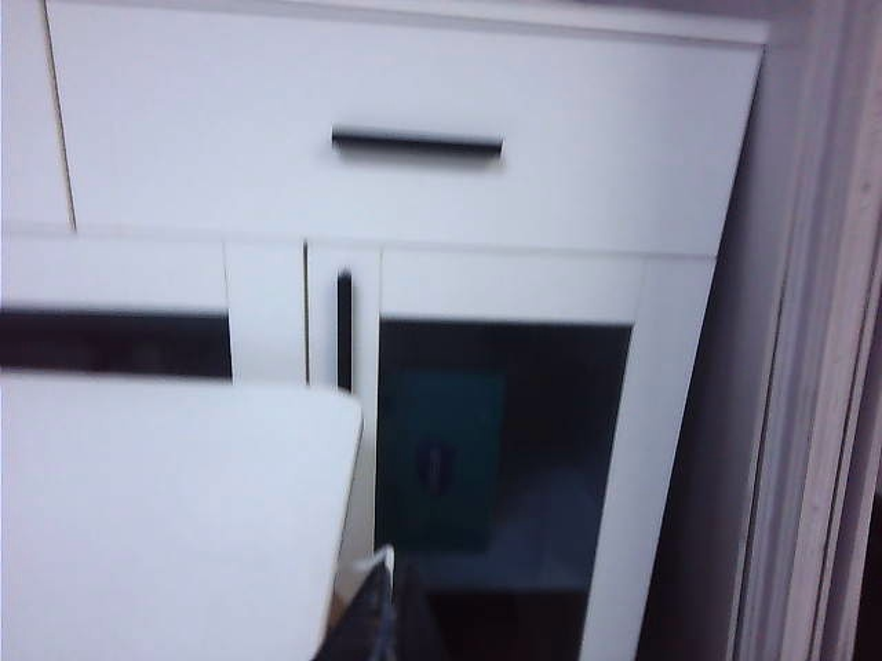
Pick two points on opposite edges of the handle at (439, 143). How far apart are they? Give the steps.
True span ≈ 14.8 cm
Edges: (332, 136), (501, 148)
Span in the image = √((501 − 332)² + (148 − 136)²) = 169 px
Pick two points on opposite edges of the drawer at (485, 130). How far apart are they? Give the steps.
True span ≈ 59.6 cm
Edges: (63, 114), (740, 140)
Span in the image = √((740 − 63)² + (140 − 114)²) = 677 px
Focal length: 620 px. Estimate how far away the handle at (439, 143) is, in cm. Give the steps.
Depth = focal length × true span ÷ span in the image = 620 × 14.8 ÷ 169 = 54.3 cm
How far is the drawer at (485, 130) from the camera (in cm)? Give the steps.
Depth = focal length × true span ÷ span in the image = 620 × 59.6 ÷ 677 = 54.6 cm
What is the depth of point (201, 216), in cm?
56.9
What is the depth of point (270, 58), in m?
0.528
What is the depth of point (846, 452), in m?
0.545
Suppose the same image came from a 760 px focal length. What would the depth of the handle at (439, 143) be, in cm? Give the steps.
Depth = focal length × true span ÷ span in the image = 760 × 14.8 ÷ 169 = 66.6 cm
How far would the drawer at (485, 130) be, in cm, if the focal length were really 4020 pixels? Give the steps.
Depth = focal length × true span ÷ span in the image = 4020 × 59.6 ÷ 677 = 353.9 cm
